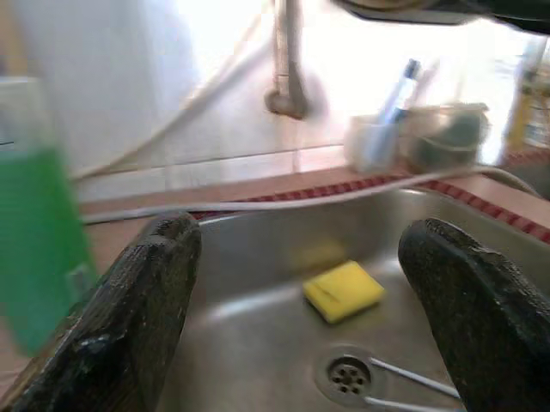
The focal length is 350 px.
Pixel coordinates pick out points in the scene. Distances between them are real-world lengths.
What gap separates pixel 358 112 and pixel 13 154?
1.502ft

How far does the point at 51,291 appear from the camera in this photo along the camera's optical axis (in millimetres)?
212

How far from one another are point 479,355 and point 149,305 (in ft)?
0.215

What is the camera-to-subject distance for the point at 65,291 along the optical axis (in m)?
0.218

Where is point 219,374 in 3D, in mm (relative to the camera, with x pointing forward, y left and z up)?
(399, 66, -199)

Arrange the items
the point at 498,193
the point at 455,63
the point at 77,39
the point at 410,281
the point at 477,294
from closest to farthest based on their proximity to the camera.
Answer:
the point at 477,294 → the point at 410,281 → the point at 77,39 → the point at 498,193 → the point at 455,63

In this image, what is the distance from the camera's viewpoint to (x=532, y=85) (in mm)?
611

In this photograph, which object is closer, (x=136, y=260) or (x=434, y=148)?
(x=136, y=260)

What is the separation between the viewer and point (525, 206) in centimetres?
42.1

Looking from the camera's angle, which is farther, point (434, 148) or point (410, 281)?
point (434, 148)

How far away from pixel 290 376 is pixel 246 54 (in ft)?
1.306

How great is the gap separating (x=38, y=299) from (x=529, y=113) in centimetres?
77.4

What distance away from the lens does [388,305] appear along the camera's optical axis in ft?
1.631

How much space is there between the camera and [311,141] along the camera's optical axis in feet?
1.729

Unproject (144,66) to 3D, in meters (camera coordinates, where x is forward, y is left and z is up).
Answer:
(0.410, 0.156, 0.161)

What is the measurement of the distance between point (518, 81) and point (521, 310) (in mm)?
568

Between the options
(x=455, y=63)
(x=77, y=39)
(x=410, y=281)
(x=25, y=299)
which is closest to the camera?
(x=410, y=281)

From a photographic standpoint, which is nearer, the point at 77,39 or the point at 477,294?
the point at 477,294

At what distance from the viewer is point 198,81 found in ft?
1.432

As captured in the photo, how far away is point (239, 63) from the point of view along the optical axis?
1.456 ft

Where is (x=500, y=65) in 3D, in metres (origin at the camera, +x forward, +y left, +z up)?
(0.497, -0.321, 0.197)

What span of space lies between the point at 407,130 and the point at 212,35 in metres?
0.294

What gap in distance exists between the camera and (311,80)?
1.602ft
